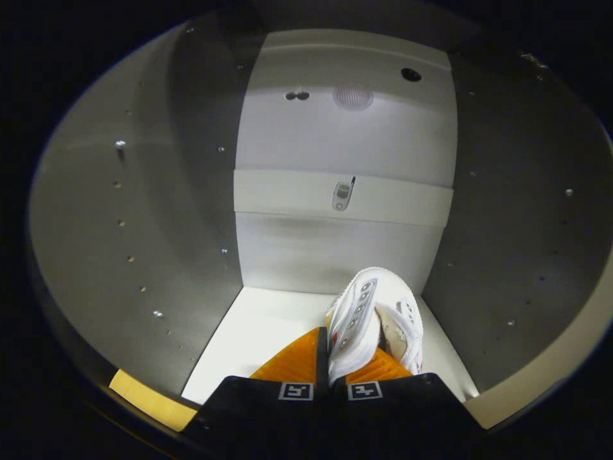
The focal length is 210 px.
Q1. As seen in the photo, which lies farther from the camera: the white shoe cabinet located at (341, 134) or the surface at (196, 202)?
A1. the white shoe cabinet located at (341, 134)

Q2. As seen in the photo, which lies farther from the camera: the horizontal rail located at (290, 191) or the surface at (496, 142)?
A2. the horizontal rail located at (290, 191)

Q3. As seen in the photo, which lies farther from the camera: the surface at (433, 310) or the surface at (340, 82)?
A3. the surface at (433, 310)

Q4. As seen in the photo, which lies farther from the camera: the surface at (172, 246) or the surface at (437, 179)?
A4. the surface at (437, 179)

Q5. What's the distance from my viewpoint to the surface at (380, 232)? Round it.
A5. 12 in

